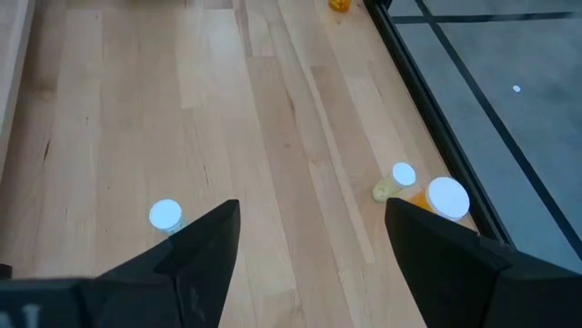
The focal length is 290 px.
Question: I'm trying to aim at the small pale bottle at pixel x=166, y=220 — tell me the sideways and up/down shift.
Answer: 4.7 inches to the left and 3.1 inches down to line up with the small pale bottle at pixel x=166, y=220.

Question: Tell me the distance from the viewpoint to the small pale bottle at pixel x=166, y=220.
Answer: The depth is 9.9 inches.

